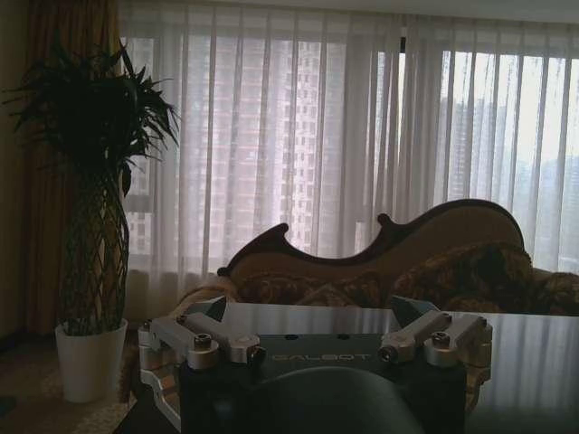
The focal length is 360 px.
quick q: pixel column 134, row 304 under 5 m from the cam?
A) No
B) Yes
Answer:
B
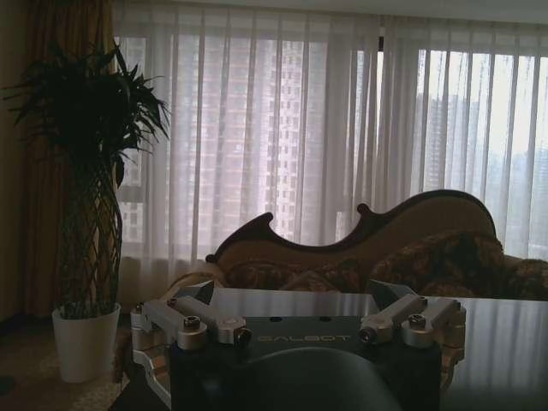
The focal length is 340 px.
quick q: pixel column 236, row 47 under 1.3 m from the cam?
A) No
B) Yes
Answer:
A
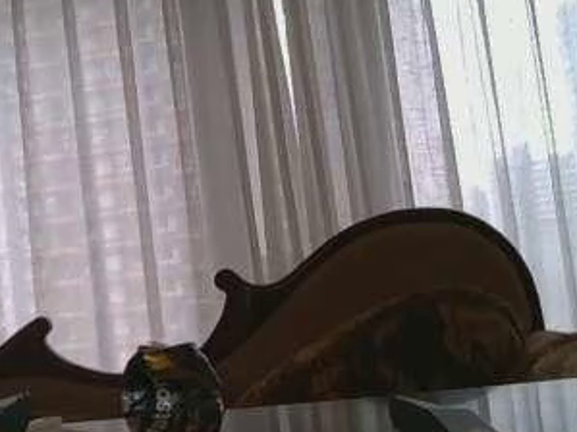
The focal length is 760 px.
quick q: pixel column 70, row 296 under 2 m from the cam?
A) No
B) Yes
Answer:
A
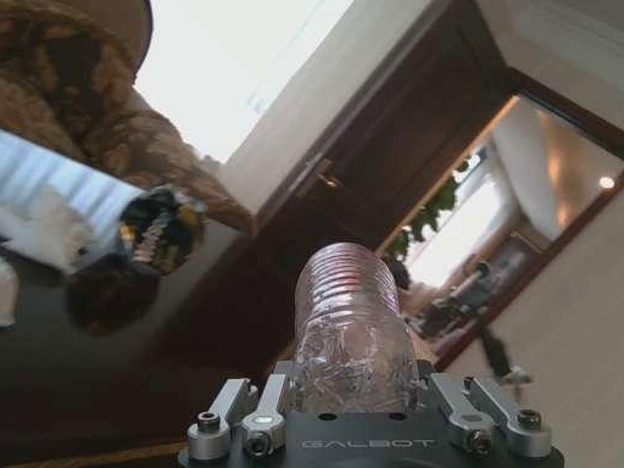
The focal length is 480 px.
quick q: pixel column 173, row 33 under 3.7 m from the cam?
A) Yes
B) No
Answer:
A
